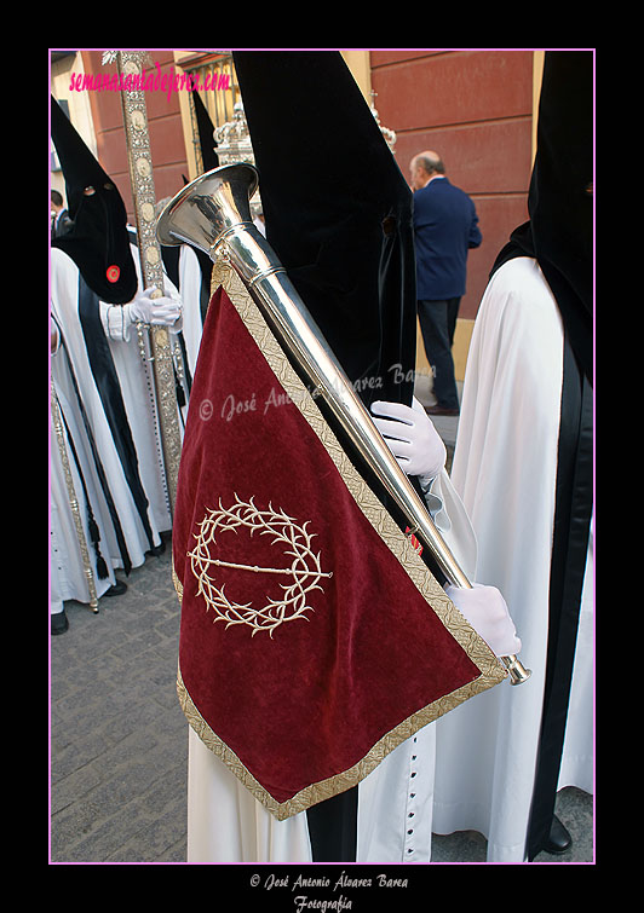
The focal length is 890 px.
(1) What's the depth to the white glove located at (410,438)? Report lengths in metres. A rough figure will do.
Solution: Looks like 1.8 m.
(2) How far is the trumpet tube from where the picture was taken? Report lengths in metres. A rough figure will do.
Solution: That's 1.5 m.
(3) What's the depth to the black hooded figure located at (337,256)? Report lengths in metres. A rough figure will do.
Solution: That's 1.6 m.
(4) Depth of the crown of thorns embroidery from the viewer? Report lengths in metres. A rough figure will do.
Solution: That's 1.5 m.
